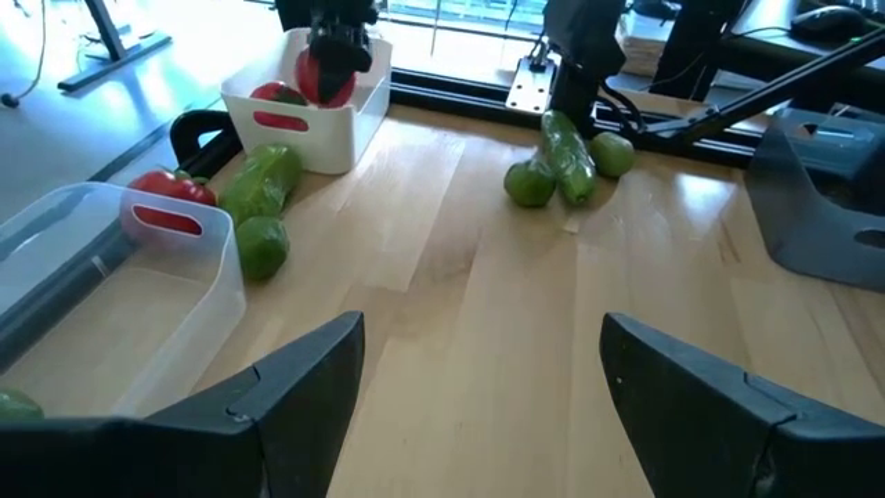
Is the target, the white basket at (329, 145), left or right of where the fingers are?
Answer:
For the white basket at (329, 145), it's left.
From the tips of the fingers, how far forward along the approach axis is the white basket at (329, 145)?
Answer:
Around 36.4 cm forward.
